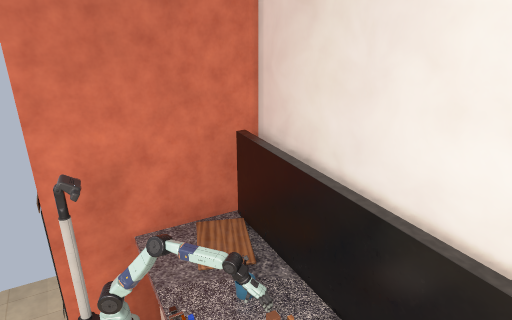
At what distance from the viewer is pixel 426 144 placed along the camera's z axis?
140.1cm

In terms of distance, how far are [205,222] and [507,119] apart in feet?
6.26

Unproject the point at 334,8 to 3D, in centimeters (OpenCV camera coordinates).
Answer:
(36.9, -71.2, 171.6)

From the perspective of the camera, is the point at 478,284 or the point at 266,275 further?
the point at 266,275

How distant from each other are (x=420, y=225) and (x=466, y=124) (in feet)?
1.52

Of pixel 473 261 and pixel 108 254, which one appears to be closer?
pixel 473 261

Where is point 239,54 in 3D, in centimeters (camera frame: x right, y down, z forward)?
(-10.7, -68.4, 236.8)

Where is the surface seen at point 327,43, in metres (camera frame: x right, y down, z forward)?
(0.353, -0.575, 1.803)

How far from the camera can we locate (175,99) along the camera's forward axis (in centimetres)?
226.4

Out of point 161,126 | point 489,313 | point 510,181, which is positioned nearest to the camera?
point 489,313

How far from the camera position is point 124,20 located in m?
1.99

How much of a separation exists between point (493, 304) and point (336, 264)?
2.398ft

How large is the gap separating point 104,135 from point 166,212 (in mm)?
672

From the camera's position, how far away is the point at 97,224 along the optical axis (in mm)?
2286

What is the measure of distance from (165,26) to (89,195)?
3.610 ft

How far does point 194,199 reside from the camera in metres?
2.56

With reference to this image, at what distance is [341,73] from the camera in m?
1.75

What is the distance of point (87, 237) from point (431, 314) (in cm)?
194.9

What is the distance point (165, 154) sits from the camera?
235.0cm

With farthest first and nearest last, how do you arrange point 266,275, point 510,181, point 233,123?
point 233,123 → point 266,275 → point 510,181

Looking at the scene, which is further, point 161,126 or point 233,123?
point 233,123

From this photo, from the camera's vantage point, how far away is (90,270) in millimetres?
2363

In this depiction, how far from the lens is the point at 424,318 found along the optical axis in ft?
4.27
